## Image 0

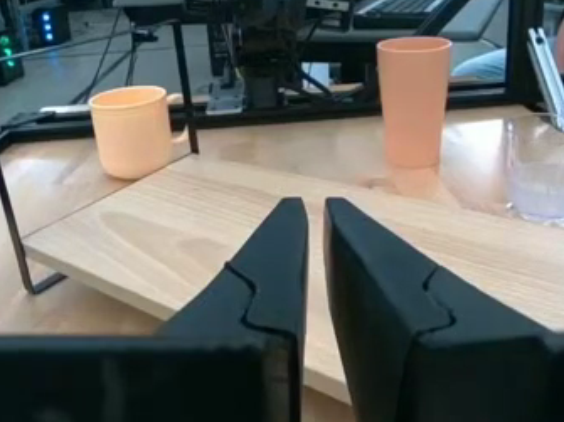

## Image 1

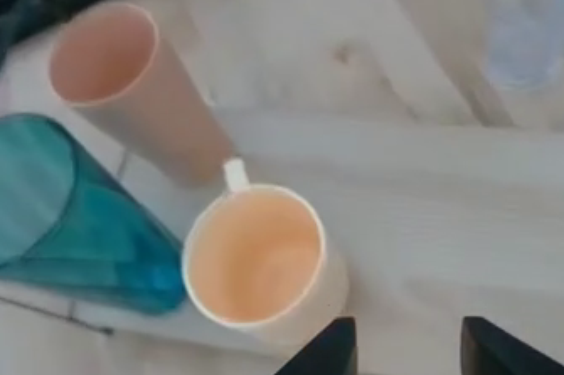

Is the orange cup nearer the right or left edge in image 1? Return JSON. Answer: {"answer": "left"}
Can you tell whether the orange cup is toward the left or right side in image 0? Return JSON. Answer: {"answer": "right"}
